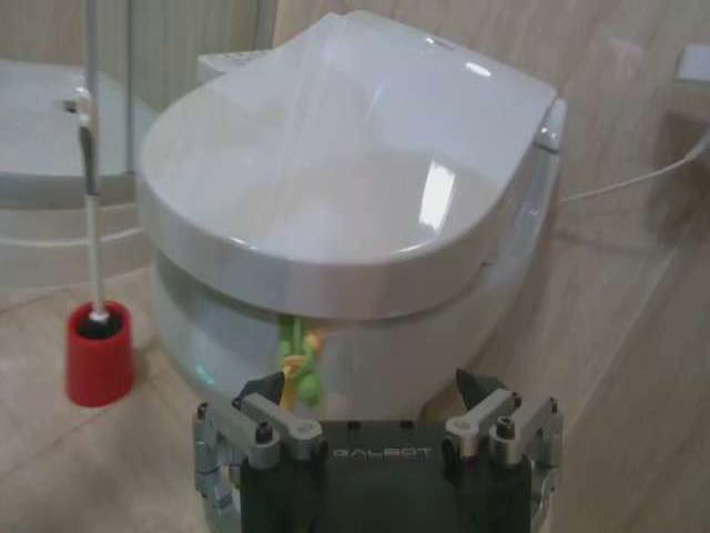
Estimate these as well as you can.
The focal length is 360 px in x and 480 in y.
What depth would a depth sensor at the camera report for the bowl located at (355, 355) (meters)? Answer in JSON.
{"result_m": 0.302}

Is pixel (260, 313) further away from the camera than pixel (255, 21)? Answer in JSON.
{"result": false}

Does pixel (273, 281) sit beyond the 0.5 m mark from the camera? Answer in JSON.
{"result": false}

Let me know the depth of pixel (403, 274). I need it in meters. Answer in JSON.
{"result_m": 0.286}

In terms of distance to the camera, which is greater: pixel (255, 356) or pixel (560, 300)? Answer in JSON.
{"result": "pixel (560, 300)"}

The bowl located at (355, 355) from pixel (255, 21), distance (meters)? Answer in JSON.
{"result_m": 0.968}

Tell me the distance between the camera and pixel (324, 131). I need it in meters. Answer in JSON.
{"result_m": 0.396}

